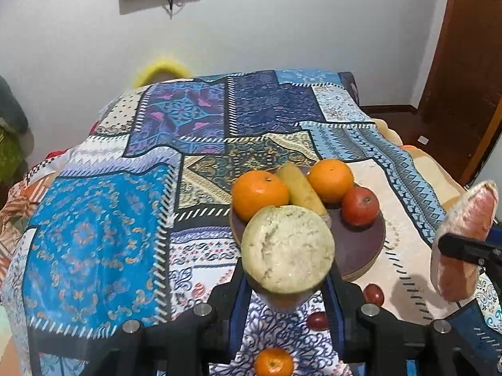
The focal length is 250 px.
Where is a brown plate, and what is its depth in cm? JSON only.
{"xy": [358, 249], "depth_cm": 28.0}
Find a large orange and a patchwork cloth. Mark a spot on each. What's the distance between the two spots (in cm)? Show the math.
Large orange: at (257, 189), depth ≈ 26.6 cm
Patchwork cloth: at (128, 234), depth ≈ 26.0 cm
Offset in the image plane ≈ 17.5 cm
Depth offset = 26.6 - 26.0 = 0.6 cm
Straight-line distance = √(offset in the image plane² + depth offset²) = √(17.5² + 0.6²) = 17.5 cm
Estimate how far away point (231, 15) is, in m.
0.962
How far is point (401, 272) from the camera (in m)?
0.269
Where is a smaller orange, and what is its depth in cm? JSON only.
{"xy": [274, 363], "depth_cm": 16.9}
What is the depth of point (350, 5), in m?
1.135
